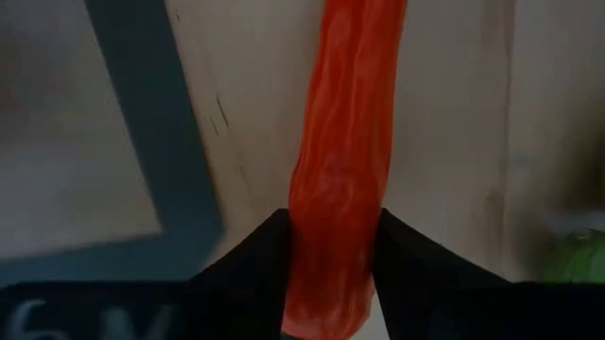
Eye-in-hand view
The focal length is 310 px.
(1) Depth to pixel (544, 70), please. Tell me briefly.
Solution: The distance from the camera to pixel (544, 70) is 115 millimeters.
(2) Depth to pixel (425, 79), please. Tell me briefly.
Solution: The distance from the camera to pixel (425, 79) is 114 millimeters.
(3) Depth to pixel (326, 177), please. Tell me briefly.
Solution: The distance from the camera to pixel (326, 177) is 90 millimeters.
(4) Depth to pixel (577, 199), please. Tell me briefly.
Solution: The distance from the camera to pixel (577, 199) is 132 millimeters.
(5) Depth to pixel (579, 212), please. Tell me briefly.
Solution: The distance from the camera to pixel (579, 212) is 134 millimeters.
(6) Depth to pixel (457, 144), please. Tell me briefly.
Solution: The distance from the camera to pixel (457, 144) is 122 millimeters.
